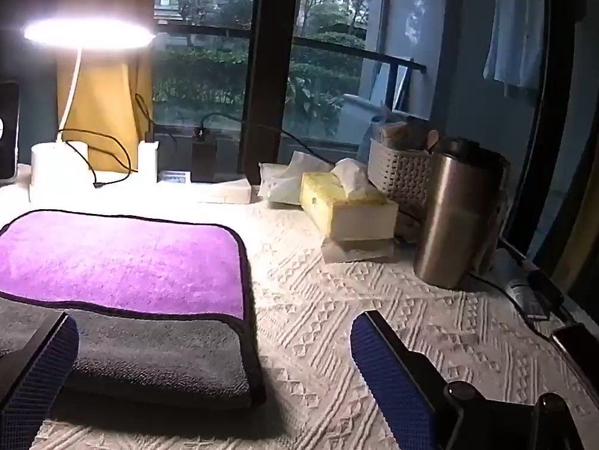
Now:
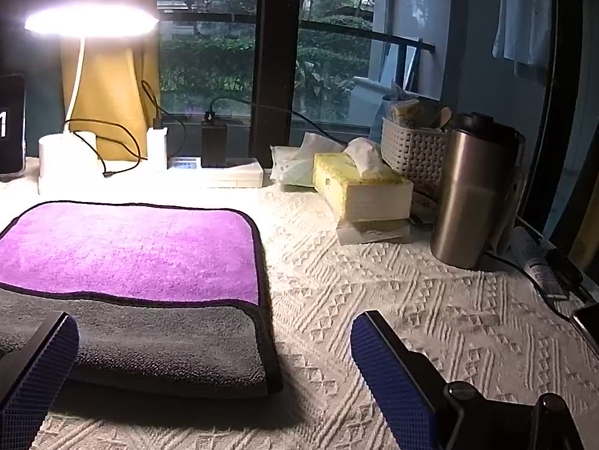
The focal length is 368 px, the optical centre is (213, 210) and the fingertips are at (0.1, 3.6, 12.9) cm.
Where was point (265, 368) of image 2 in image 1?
[249, 381]
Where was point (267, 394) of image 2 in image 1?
[251, 406]
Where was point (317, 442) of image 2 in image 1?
out of view
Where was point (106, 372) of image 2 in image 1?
[96, 381]
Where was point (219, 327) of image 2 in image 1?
[205, 340]
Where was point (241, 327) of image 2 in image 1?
[226, 340]
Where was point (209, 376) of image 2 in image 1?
[195, 387]
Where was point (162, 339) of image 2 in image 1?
[150, 350]
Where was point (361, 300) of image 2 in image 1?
[344, 317]
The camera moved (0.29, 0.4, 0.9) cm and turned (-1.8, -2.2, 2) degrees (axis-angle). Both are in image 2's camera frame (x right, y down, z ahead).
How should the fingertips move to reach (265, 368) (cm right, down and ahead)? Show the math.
In image 1: (249, 381)
Lens distortion: too large to triangulate
Depth ≈ 21.3 cm
Right of the camera ≈ 3.3 cm
Down from the camera ≈ 9.9 cm
Offset = (right, down, depth) - fingertips = (3.3, 9.9, 21.3) - (0.1, 3.6, 12.9) = (3.2, 6.3, 8.4) cm
If I closed now, would that point be between the fingertips? no
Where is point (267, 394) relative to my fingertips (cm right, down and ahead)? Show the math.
In image 1: (251, 406)
Lens distortion: too large to triangulate
Depth ≈ 20.8 cm
Right of the camera ≈ 3.4 cm
Down from the camera ≈ 11.6 cm
Offset = (right, down, depth) - fingertips = (3.4, 11.6, 20.8) - (0.1, 3.6, 12.9) = (3.3, 8.0, 7.9) cm
If I closed now, would that point be between the fingertips? no
